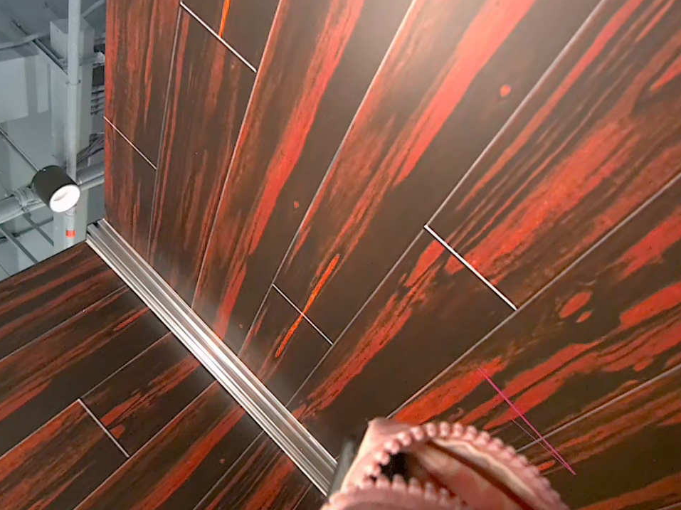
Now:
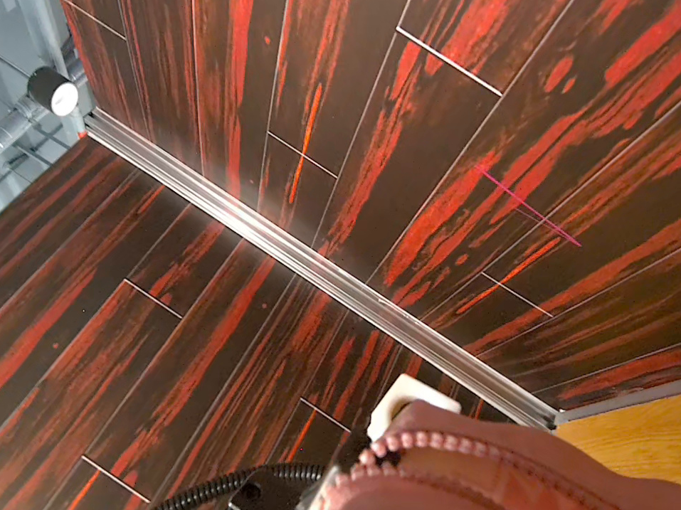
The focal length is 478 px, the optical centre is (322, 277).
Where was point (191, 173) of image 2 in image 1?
[180, 303]
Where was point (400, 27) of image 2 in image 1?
[429, 226]
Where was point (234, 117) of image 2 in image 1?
[242, 262]
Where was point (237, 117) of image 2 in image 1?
[244, 263]
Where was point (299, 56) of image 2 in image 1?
[324, 226]
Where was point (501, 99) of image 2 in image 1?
[515, 313]
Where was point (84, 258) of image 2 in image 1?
[41, 366]
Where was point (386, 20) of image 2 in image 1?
[415, 217]
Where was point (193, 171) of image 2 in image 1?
[183, 302]
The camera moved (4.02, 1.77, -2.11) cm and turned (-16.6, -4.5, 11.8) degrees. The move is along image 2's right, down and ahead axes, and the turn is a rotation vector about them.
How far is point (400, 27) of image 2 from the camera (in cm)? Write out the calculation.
In image 1: (429, 226)
Lens distortion: small, but non-square pixels can throw off triangulation
Depth by eye ≈ 43.6 cm
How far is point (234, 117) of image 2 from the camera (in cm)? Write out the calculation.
In image 1: (242, 262)
Lens distortion: small, but non-square pixels can throw off triangulation
Depth by eye ≈ 65.9 cm
